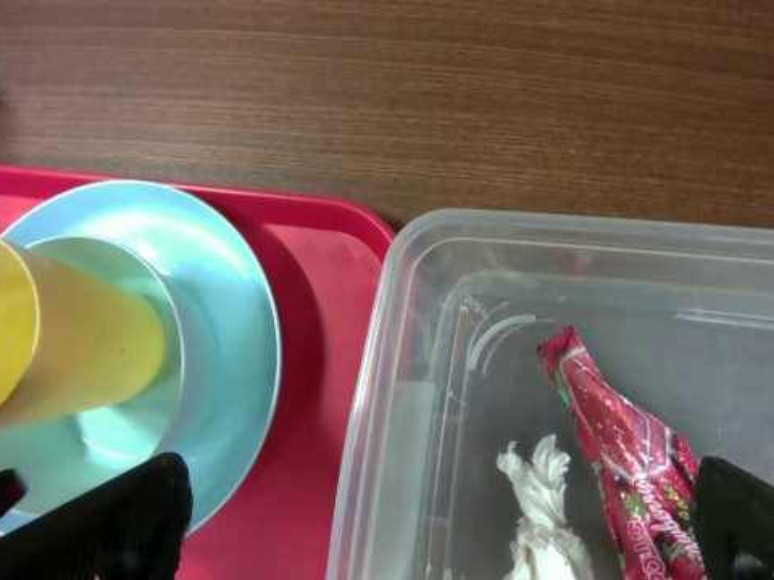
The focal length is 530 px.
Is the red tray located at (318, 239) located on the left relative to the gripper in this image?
Yep.

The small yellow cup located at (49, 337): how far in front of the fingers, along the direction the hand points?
Around 0.084 metres.

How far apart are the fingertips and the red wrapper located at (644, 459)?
Around 0.149 metres.

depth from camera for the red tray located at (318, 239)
Around 0.266 metres.

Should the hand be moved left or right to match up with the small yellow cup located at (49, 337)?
Left.

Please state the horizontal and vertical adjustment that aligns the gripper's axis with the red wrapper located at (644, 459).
0.083 metres to the right, 0.081 metres down.

